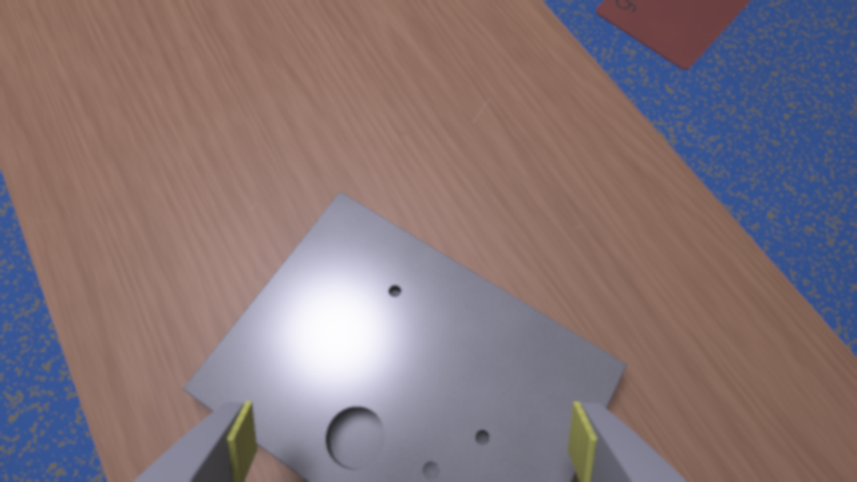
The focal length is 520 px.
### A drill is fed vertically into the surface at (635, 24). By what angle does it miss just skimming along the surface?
About 90°

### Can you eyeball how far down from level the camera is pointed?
About 68°

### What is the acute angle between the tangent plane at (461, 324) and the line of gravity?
About 90°

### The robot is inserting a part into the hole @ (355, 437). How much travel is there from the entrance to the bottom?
About 1 centimetre

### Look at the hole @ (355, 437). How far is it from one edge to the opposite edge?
About 2 centimetres

